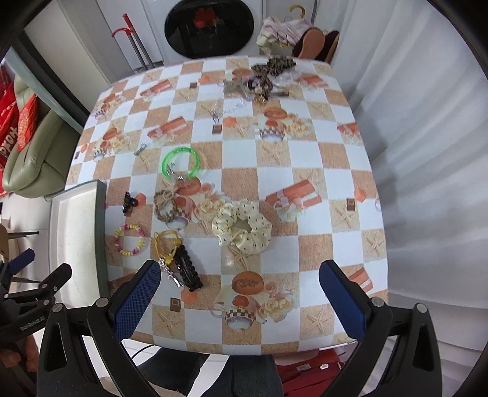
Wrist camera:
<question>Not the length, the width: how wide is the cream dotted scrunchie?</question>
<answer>Approx. 95 mm.</answer>
